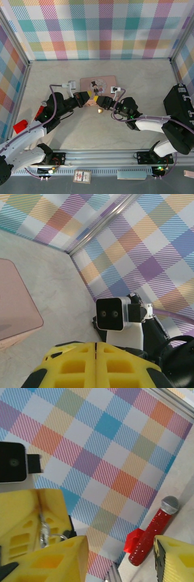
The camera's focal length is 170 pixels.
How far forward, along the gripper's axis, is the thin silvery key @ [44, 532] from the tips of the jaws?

0.5in.

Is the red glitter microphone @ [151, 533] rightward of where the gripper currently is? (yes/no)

Yes.

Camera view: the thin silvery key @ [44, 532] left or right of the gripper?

Left.

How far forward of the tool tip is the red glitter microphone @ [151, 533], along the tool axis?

11.5in.

